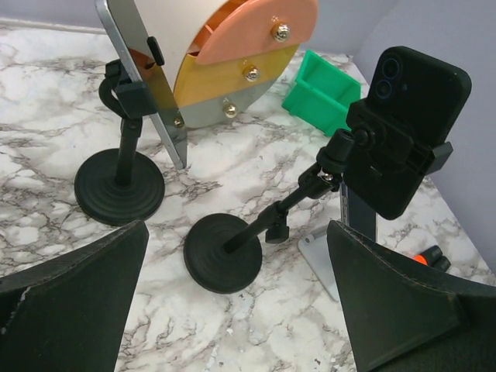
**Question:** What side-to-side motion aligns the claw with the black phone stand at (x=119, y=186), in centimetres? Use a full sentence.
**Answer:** I need to move sideways to line up with the black phone stand at (x=119, y=186), and the move is 16.2 centimetres left.

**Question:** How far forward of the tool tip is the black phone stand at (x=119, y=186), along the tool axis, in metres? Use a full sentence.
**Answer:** The gripper's remaining advance to be level with the black phone stand at (x=119, y=186) is 0.174 metres.

